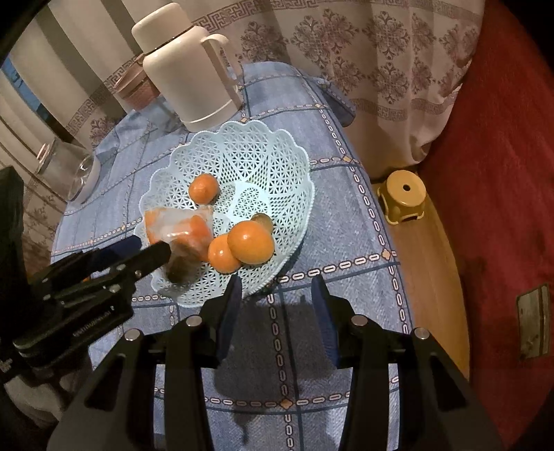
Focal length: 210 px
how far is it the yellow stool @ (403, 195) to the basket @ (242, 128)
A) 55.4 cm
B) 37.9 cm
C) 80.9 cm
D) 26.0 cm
C) 80.9 cm

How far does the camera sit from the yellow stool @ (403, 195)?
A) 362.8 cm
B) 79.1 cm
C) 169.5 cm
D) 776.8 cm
B) 79.1 cm

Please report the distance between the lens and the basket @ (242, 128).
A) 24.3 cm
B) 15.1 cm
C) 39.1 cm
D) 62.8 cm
A) 24.3 cm

